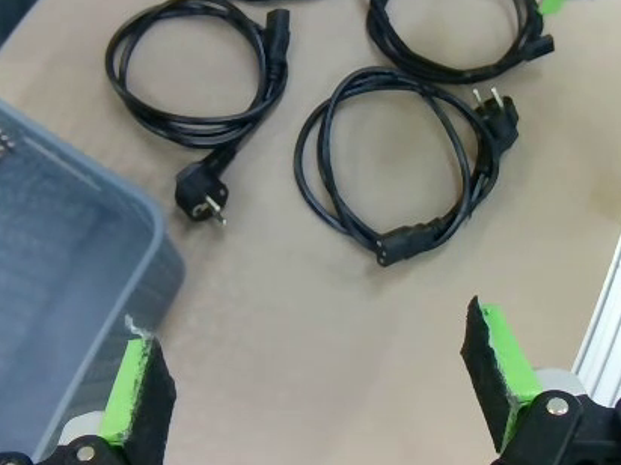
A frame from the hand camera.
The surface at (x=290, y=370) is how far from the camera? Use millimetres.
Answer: 404 mm
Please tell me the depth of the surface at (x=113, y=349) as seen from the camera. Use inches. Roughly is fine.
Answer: 12 in
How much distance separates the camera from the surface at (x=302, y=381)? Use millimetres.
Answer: 403 mm
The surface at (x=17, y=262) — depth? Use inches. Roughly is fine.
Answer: 16 in
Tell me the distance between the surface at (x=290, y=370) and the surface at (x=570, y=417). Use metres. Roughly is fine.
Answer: 0.33 m
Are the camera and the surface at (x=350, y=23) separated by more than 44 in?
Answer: no
